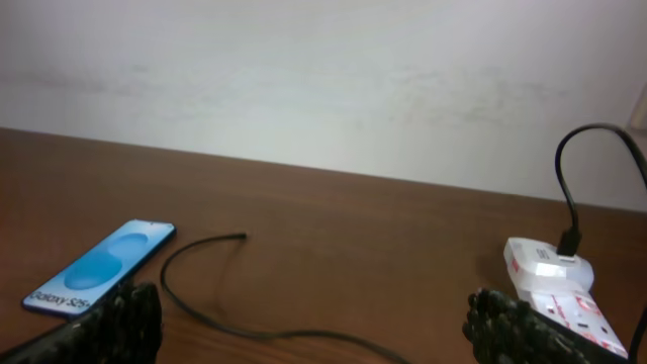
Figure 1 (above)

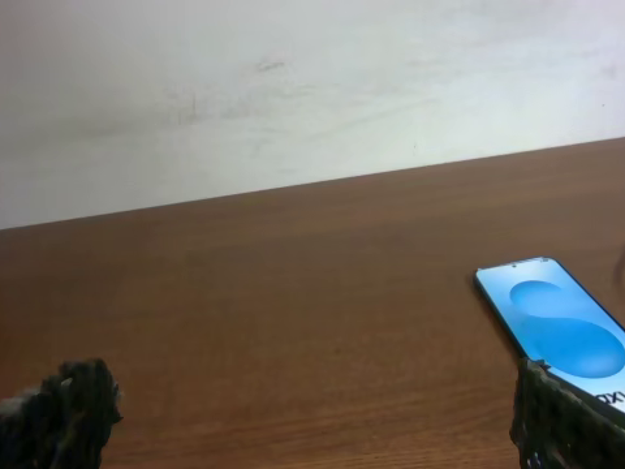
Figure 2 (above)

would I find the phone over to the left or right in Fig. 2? Right
